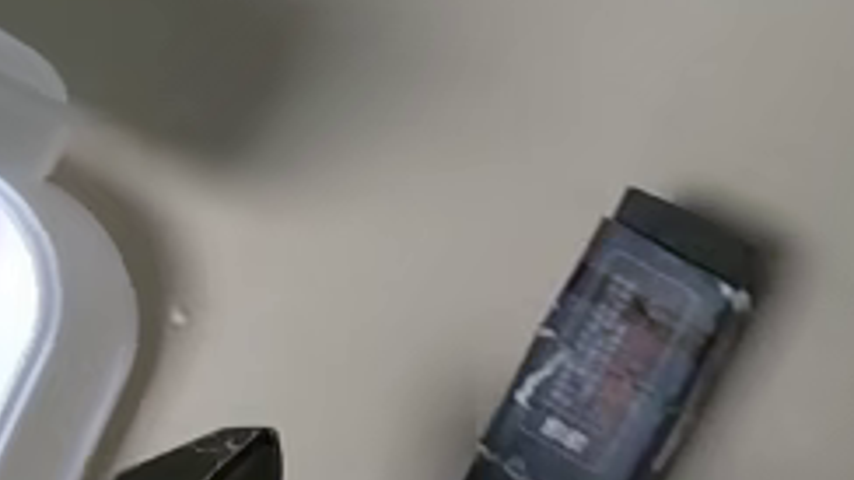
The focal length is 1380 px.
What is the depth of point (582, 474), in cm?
13.3
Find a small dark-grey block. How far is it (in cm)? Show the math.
Pixel: (596, 415)
Edge pixels: (518, 366), (678, 452)
Apparent size = sqrt((678 - 518)**2 + (452 - 366)**2) = 182 px
True size ~ 1.8 cm
Depth = focal length * true size / apparent size = 1380 * 1.8 / 182 = 13.6 cm
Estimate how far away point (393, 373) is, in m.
0.148
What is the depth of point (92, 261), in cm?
15.0
